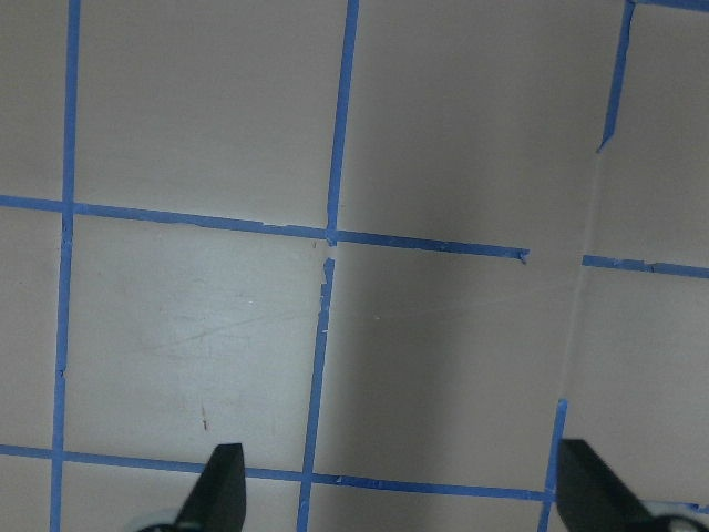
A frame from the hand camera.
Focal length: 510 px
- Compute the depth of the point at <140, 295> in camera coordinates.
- Approximately 47.4 centimetres
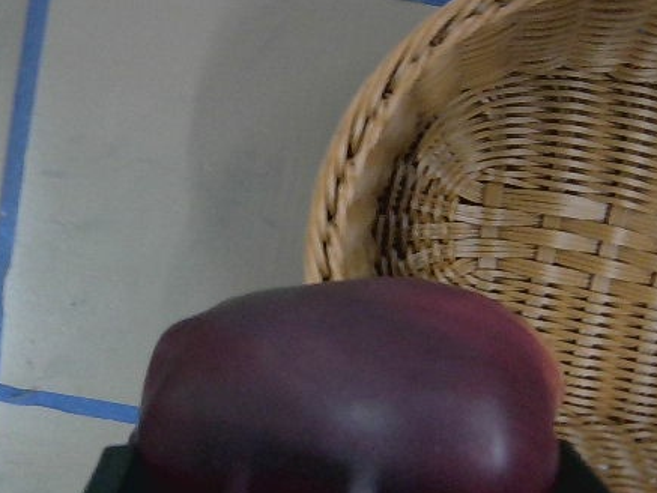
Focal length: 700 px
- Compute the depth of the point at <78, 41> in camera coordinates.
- Approximately 32.4 centimetres
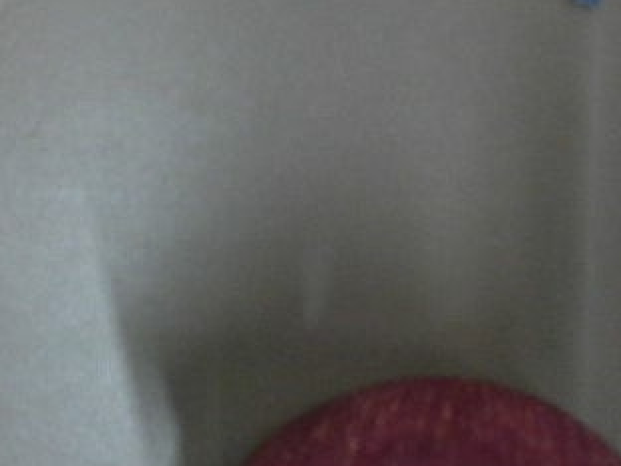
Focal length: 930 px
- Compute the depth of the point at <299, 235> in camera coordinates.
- Approximately 13.5 centimetres
